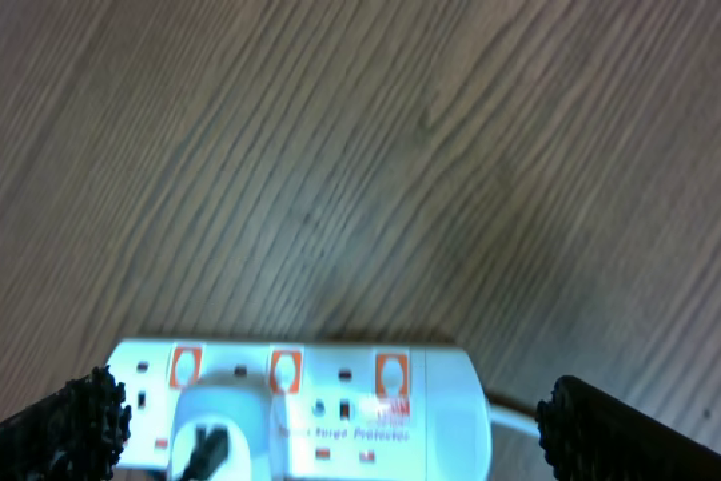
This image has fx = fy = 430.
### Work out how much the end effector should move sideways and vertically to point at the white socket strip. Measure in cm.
left 0.3, down 9.4

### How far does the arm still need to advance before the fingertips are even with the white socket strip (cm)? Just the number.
8.6

